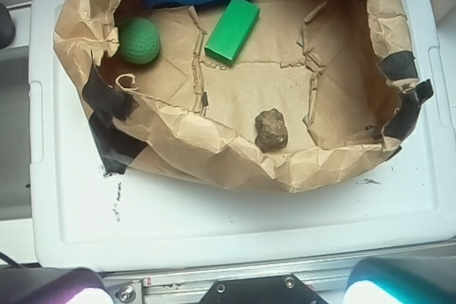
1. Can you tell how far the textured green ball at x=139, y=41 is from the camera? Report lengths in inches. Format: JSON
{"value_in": 10.9}
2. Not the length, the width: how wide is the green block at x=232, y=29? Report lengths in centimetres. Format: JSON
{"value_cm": 3.1}
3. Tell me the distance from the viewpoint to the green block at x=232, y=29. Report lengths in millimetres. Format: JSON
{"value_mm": 295}
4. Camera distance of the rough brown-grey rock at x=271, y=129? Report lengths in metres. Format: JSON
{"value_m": 0.272}
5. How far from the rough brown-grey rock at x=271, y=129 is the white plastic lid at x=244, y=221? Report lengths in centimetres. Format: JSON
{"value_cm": 8.7}
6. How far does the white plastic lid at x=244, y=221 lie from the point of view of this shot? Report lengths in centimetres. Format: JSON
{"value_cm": 28.9}
